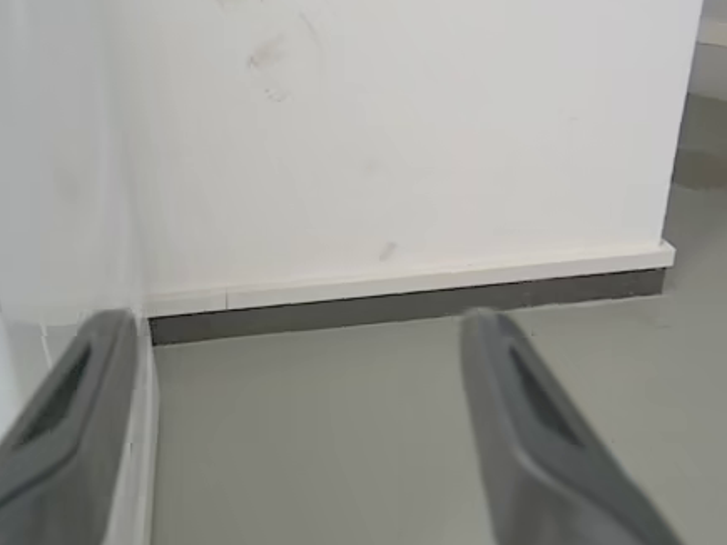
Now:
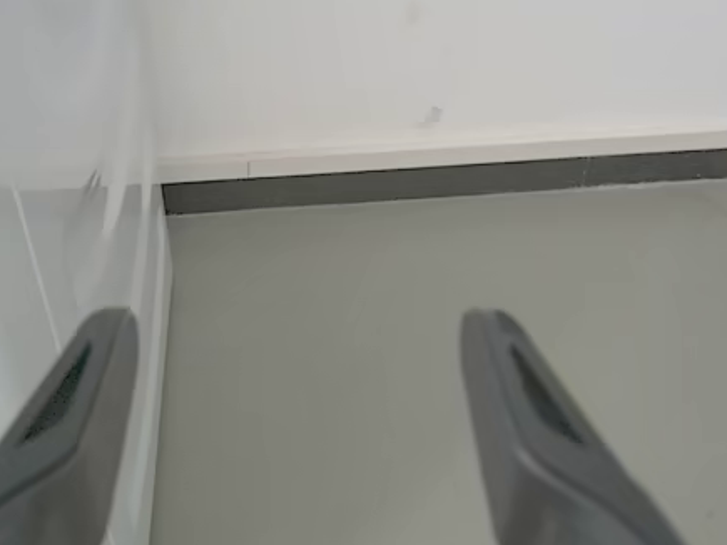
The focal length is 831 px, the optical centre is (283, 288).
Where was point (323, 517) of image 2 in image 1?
out of view
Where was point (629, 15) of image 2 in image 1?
[551, 159]
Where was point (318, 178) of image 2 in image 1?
[290, 307]
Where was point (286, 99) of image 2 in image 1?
[259, 240]
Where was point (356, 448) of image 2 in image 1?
out of view
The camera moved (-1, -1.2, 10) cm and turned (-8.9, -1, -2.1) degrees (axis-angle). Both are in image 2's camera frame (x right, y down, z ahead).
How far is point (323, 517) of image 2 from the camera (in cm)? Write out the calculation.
In image 1: out of view, so can't triangulate
Depth by eye ≈ 65.4 cm
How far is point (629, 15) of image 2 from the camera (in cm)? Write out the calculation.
In image 1: (551, 159)
Lens distortion: small
Without the rotation = (551, 159) rotated by (8.9, 1, 2.1) degrees = (584, 32)
Disparity in x = 584 - 629 = -45 px
Pixels from centre = 584 - 283 = 301 px
Depth = (focal length × move right - pixels from centre × move ahead) / disparity = (831 × (-1) - 301 × 10) / (-45) = (-831 - 3010) / (-45) = -3841 / (-45) = 85.4 cm
